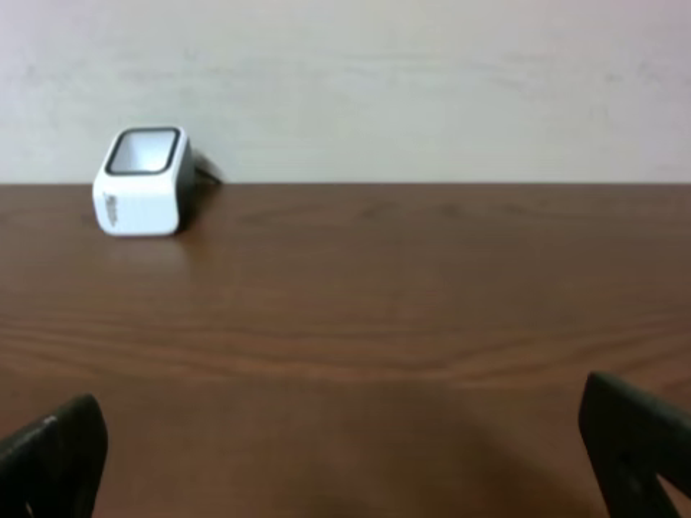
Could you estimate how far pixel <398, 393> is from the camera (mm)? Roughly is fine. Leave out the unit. 312
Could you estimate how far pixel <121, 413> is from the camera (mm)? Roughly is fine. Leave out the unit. 295
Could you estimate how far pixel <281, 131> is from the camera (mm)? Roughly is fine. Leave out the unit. 575
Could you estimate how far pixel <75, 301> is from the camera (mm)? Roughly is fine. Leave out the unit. 396
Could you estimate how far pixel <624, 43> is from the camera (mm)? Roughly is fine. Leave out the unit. 508
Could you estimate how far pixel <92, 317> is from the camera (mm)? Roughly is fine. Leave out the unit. 377
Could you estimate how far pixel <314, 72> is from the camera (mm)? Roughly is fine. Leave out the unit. 537
